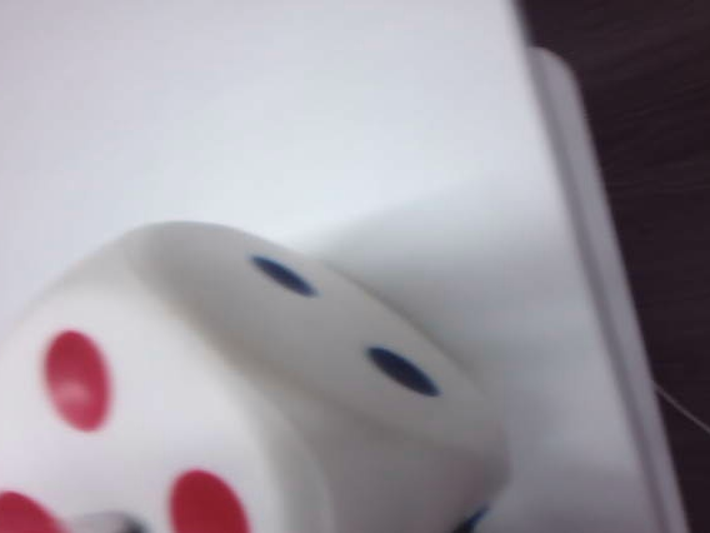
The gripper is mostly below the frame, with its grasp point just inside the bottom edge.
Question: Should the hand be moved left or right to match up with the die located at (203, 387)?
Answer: Left

